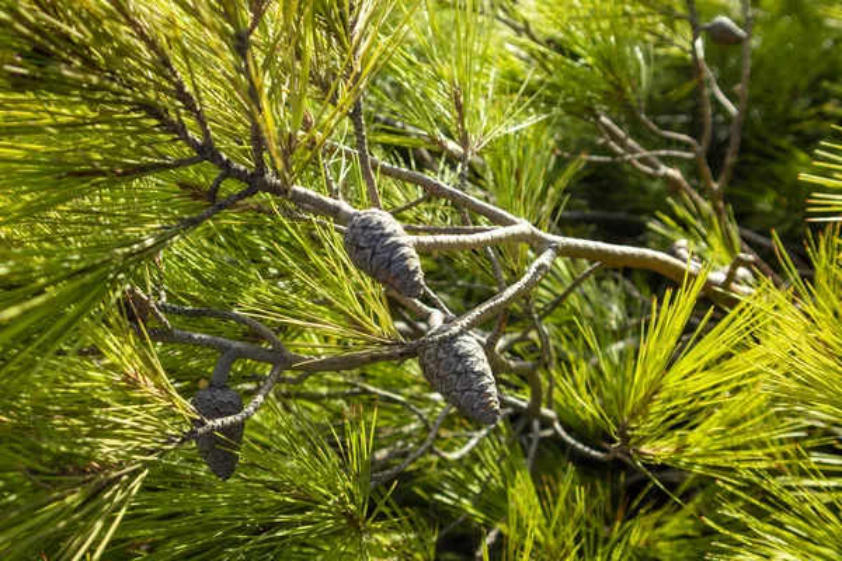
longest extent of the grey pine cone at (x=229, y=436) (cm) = 7
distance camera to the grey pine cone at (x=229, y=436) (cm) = 95
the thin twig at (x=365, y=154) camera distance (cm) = 97
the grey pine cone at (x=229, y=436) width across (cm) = 4
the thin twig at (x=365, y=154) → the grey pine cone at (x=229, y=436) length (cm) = 24
